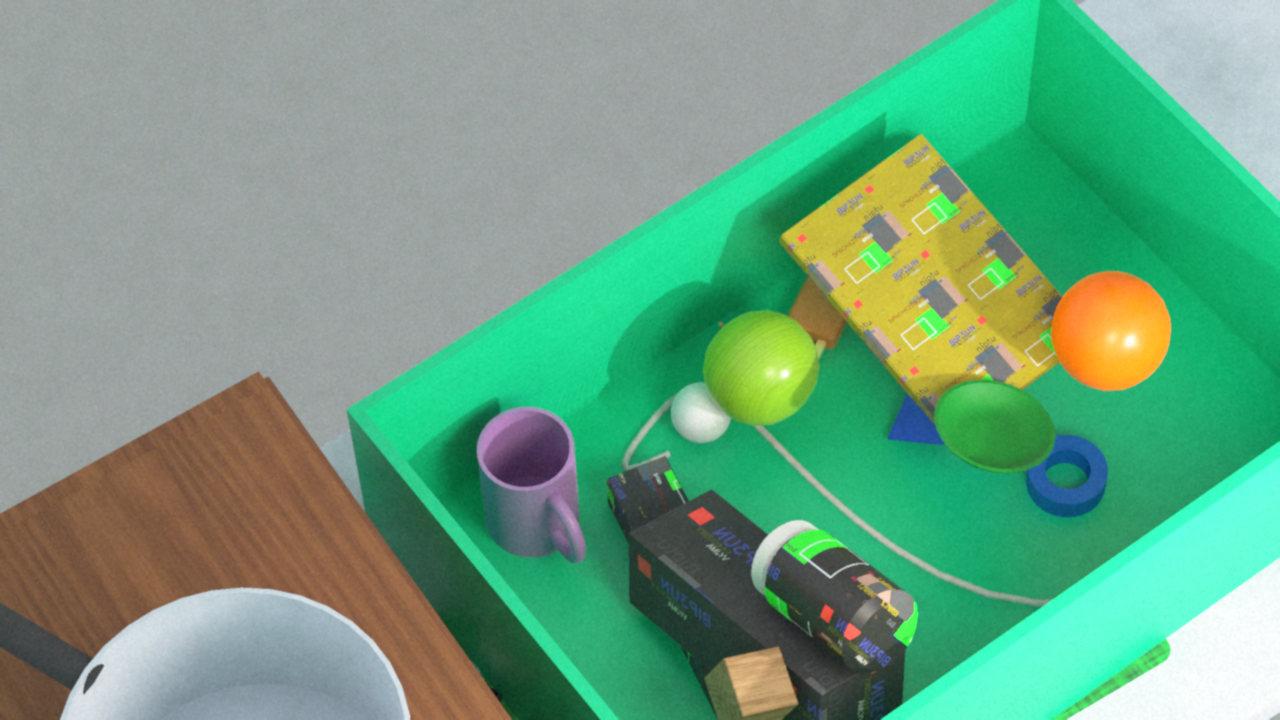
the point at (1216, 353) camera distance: 8 feet
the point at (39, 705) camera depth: 7 feet
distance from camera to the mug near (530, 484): 8 feet
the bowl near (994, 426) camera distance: 8 feet
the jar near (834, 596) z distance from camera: 7 feet
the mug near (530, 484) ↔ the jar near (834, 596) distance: 1 foot
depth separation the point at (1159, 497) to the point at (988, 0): 4 feet
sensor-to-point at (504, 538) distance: 8 feet
